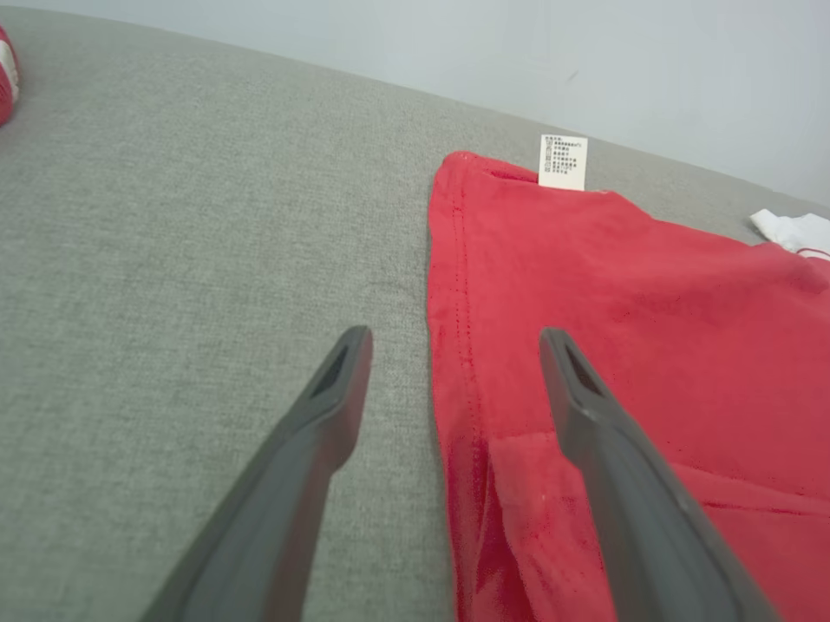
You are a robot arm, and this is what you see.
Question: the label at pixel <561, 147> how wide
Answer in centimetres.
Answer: Approximately 2.6 centimetres.

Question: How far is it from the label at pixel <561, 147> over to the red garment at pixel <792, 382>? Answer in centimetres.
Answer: I get 16.7 centimetres.

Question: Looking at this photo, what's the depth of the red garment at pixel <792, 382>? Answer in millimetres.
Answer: 204 millimetres or so.

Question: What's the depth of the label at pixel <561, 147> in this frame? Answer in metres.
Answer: That's 0.224 metres.

